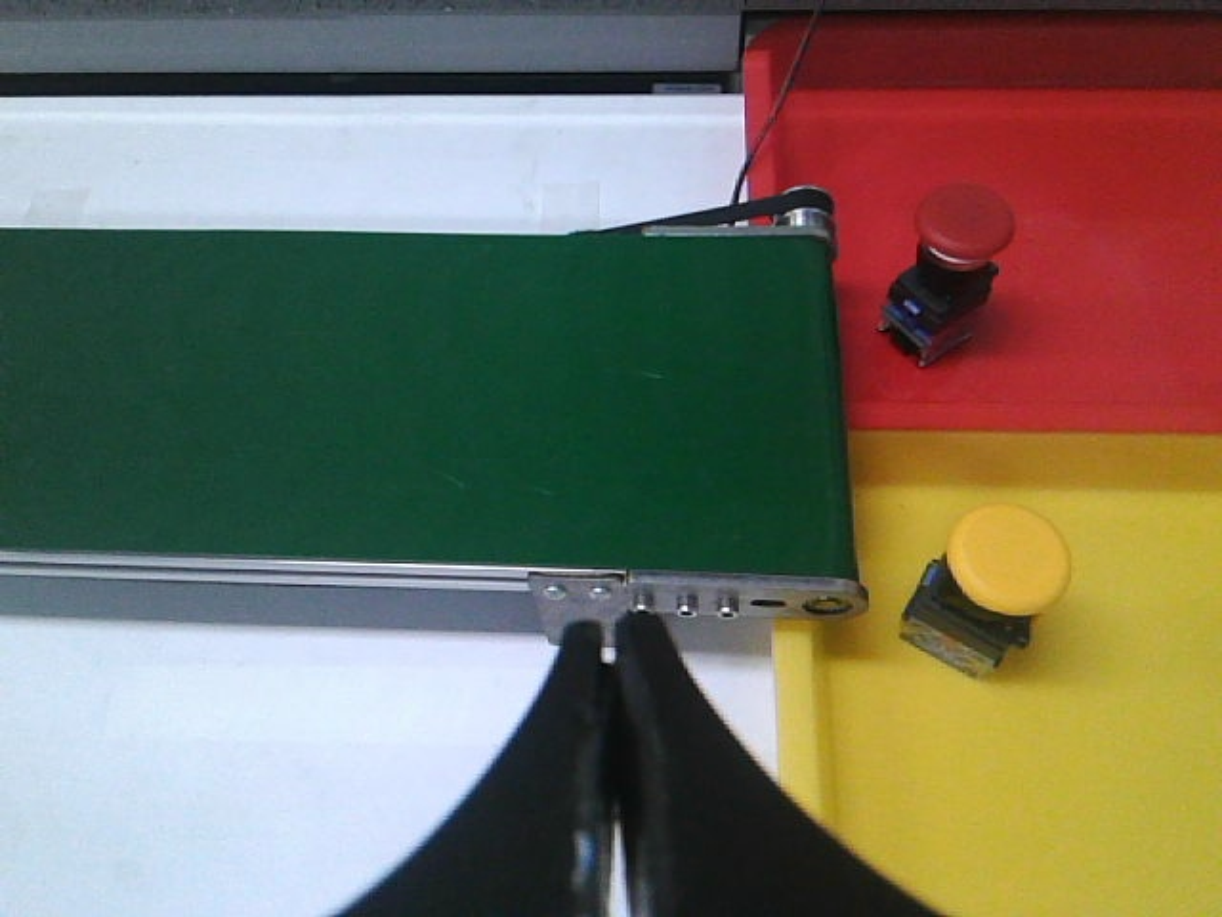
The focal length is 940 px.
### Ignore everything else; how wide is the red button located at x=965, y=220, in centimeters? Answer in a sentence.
Width-wise, the red button located at x=965, y=220 comes in at 3.7 centimeters.

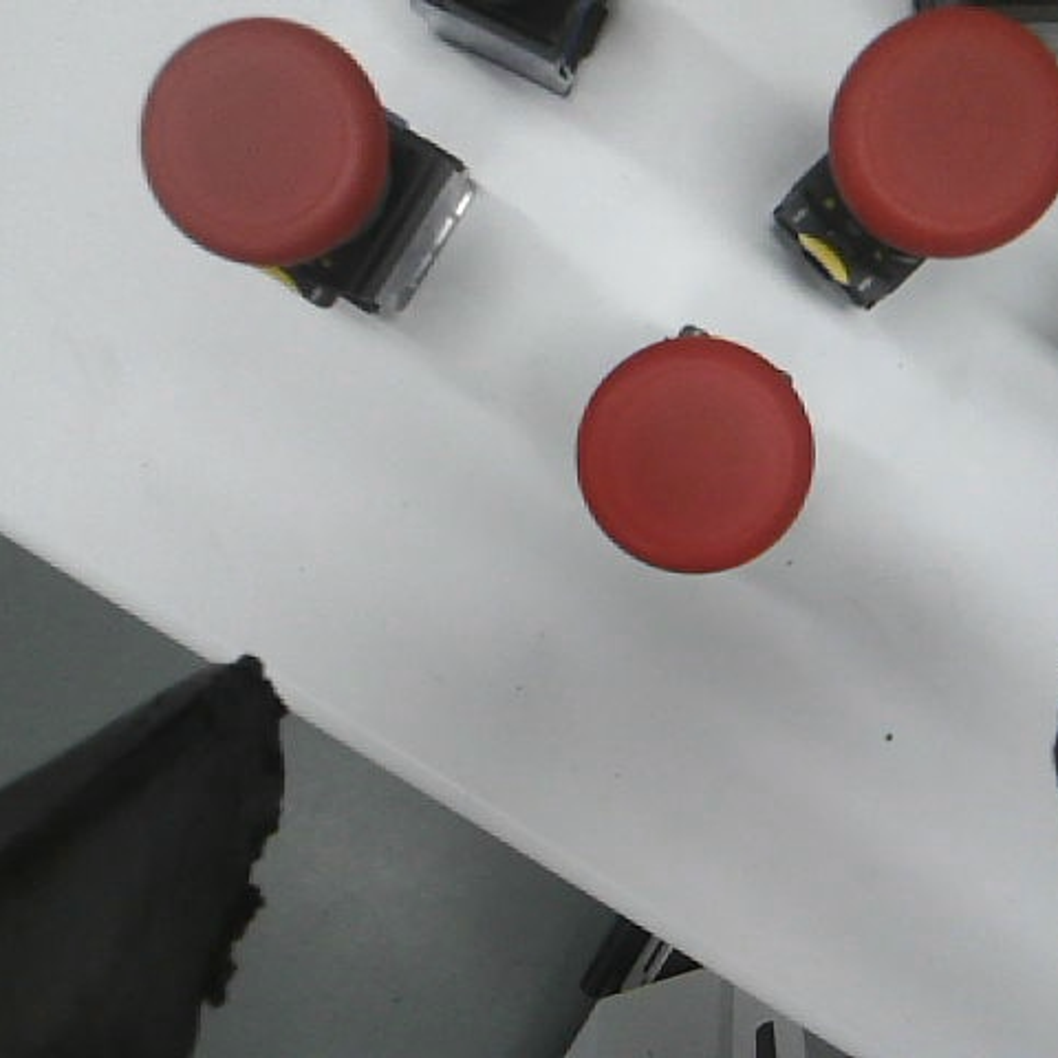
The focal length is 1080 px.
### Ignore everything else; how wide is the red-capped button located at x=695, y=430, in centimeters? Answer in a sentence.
Width-wise, the red-capped button located at x=695, y=430 comes in at 3.7 centimeters.

